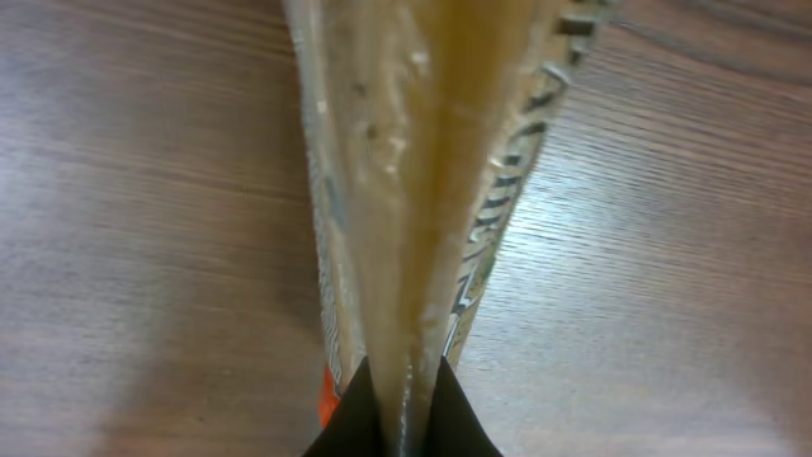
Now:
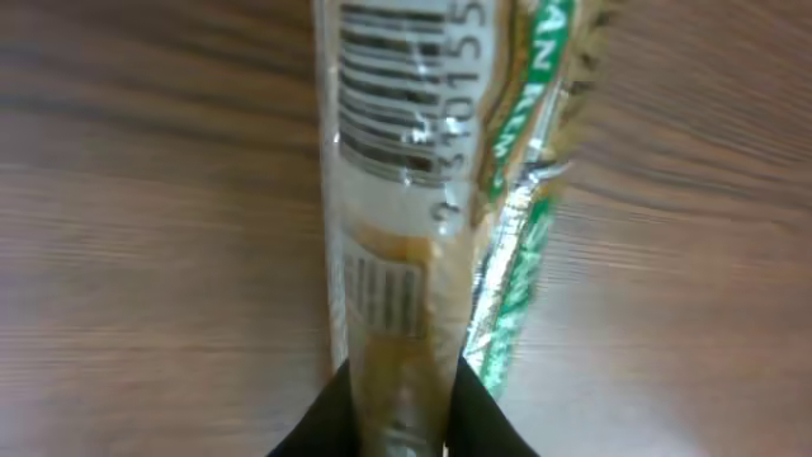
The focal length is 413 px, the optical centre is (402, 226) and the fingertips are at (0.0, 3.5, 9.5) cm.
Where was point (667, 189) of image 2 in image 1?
[734, 32]
